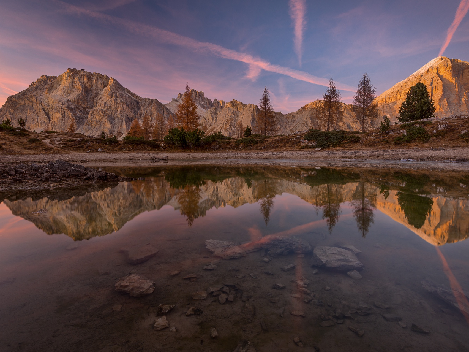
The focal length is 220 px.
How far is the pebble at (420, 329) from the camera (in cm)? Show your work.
Edge pixels: (411, 323), (428, 333)
Actual size ≈ 20.6 cm
Size in the image = sqrt((428 - 411)^2 + (333 - 323)^2) = 20 px
Distance = focal length * actual size / size in the image = 220 * 20.6 / 20 = 226.6 cm
